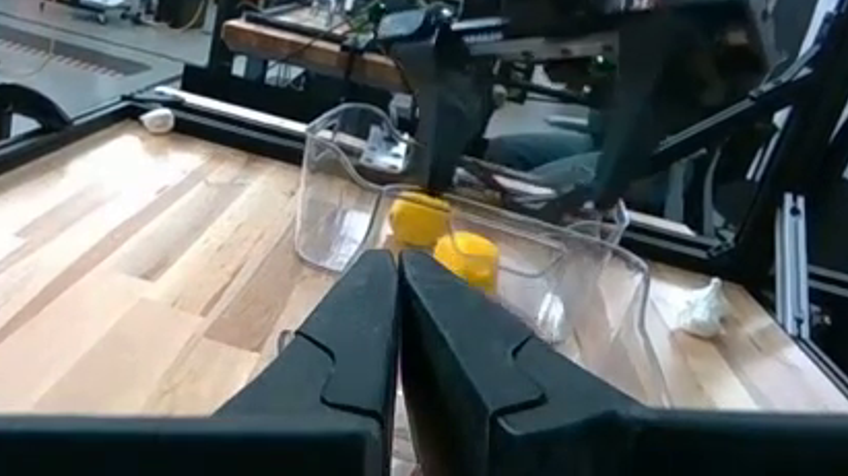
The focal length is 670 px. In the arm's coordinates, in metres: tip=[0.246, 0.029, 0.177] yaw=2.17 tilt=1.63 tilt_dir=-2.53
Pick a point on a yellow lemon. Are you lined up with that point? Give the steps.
Yellow lemon: at (467, 254)
Going straight down, the gripper lands: below the image
Error right in the image ≈ 0.124 m
Error up in the image ≈ 0.396 m
Image right, in the arm's axes = (cos(yaw), sin(yaw)) = (cos(2.17), sin(2.17)) = (-0.564, 0.826)
Image up, in the arm's axes = (-sin(yaw), cos(yaw)) = (-0.826, -0.564)
Move = error right × image right + error up × image up = 0.124 × (-0.564, 0.826) + 0.396 × (-0.826, -0.564) = (-0.397, -0.121) m
Goal = tip + move = (0.246, 0.029) + (-0.397, -0.121) = (-0.151, -0.092) m
Length of the move = √((-0.397)² + (-0.121)²) = 0.415 m
Lined up (within 0.02 m)? 0.415 ≥ 0.02, so no
